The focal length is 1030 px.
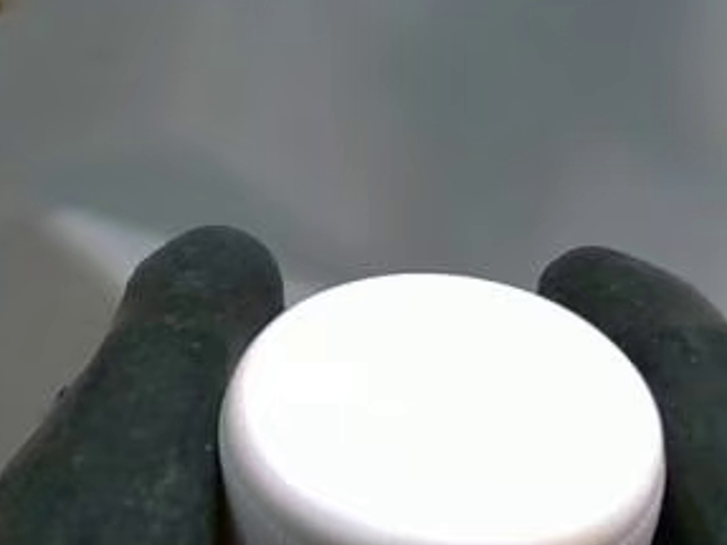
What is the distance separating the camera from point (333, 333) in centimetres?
7.1

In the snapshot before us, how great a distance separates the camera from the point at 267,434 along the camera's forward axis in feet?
0.20

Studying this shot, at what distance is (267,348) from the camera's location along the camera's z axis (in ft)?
0.23

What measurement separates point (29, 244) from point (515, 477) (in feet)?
0.82

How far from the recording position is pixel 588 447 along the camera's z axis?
0.207 ft

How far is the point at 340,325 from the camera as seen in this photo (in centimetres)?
7.1

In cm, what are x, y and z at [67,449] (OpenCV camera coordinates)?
(-1.8, 1.1, 6.4)

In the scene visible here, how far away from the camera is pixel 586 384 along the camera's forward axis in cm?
6.7

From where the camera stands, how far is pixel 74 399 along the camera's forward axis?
0.225ft

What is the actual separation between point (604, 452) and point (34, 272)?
253 mm

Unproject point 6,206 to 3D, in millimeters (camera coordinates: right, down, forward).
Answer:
(-100, -19, 284)

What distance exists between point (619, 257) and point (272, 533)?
46mm

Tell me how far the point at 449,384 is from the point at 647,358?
0.02m

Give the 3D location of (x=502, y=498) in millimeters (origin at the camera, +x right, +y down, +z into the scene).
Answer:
(8, 13, 60)

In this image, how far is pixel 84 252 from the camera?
0.27 meters

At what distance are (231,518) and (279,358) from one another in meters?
0.01

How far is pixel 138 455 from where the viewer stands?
63mm
